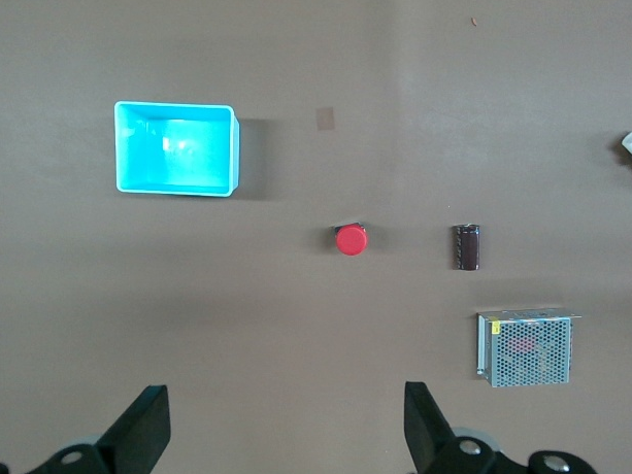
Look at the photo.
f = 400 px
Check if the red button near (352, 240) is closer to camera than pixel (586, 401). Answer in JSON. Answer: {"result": true}
